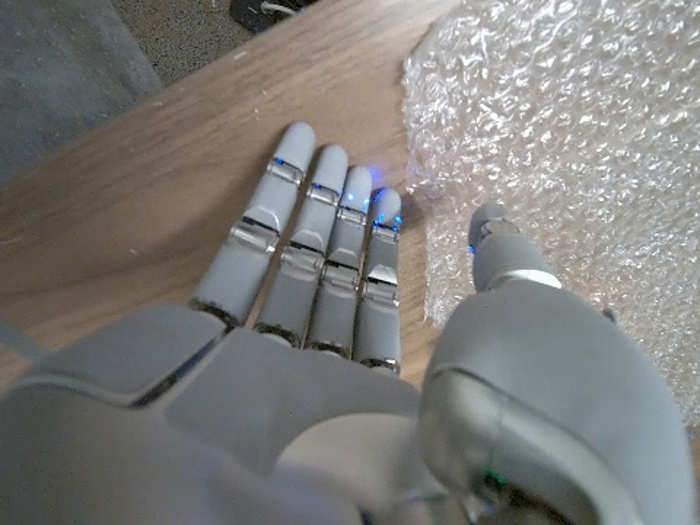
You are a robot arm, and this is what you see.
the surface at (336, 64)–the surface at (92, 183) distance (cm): 12
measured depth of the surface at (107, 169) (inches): 6
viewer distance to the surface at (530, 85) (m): 0.15
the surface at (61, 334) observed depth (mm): 199
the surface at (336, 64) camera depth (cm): 14
